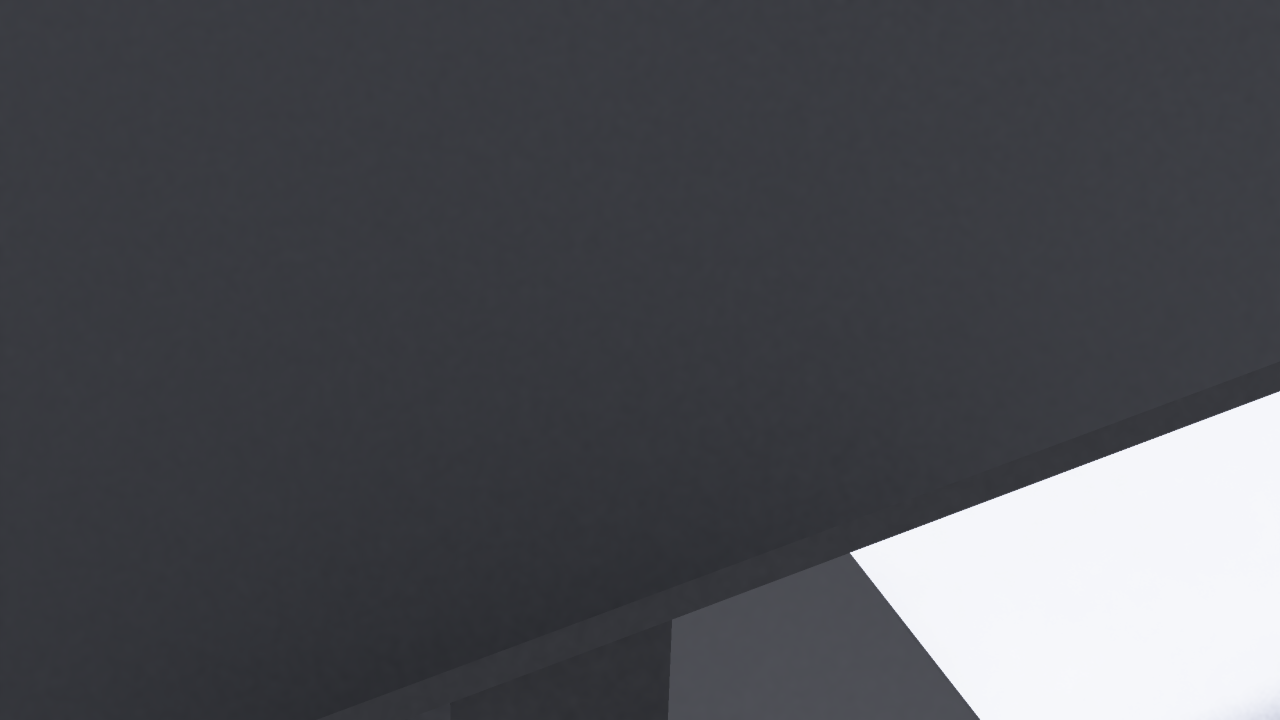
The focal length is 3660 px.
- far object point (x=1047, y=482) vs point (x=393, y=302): point (x=1047, y=482)
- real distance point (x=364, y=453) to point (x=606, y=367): 2.1 inches
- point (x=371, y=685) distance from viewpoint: 30.1 inches
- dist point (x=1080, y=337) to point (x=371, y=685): 6.9 inches
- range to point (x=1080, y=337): 31.8 inches
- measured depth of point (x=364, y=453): 28.3 inches
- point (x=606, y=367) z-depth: 29.1 inches
